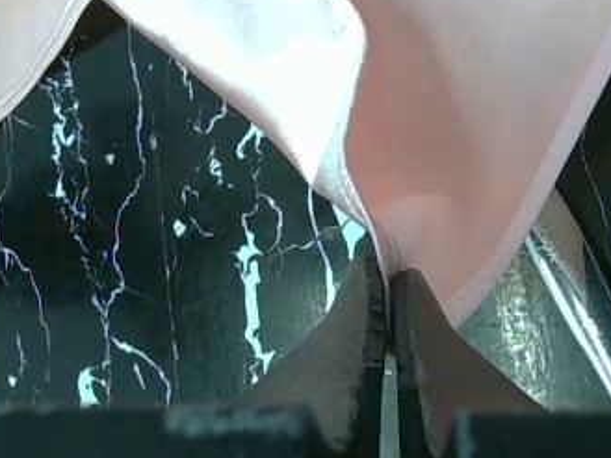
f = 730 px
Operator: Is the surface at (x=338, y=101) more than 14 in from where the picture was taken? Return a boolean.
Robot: False
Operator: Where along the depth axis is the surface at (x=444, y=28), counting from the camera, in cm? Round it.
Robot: 21 cm
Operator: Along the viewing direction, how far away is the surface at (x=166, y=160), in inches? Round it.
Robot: 11 in
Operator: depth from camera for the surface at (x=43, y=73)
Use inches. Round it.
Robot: 13 in
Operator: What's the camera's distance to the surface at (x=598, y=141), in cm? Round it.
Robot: 18 cm
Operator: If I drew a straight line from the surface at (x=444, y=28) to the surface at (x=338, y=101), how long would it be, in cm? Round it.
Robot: 4 cm
